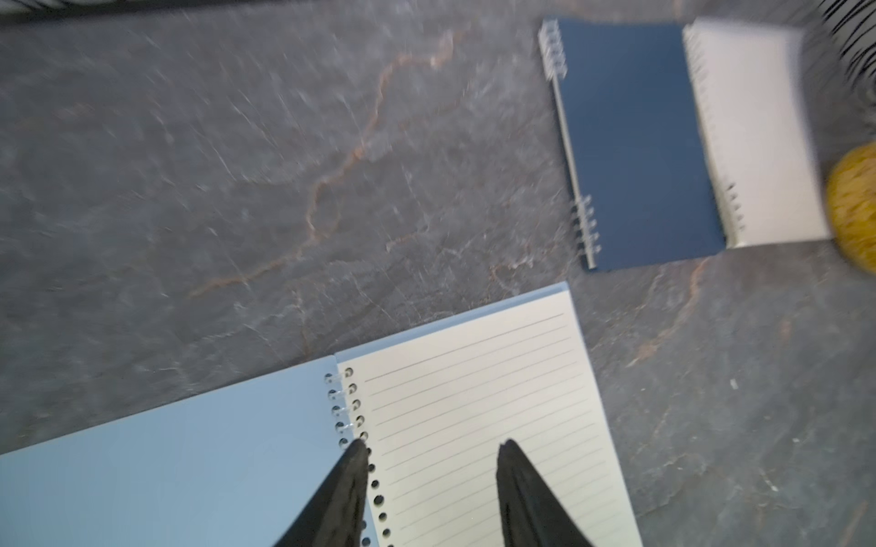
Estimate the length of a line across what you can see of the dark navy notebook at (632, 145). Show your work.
Actual size ~ 21.4 cm
Edge pixels: (608, 24), (656, 263)
Size in pixels = sqrt((656 - 608)**2 + (263 - 24)**2) = 244 px
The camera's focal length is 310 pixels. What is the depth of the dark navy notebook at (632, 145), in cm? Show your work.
Depth = focal length * actual size / size in pixels = 310 * 21.4 / 244 = 27.2 cm
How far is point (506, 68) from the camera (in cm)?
25.9
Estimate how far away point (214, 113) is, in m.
0.20
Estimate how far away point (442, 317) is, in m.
0.22
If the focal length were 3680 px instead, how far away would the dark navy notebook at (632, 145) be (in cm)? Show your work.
Depth = focal length * actual size / size in pixels = 3680 * 21.4 / 244 = 322.8 cm
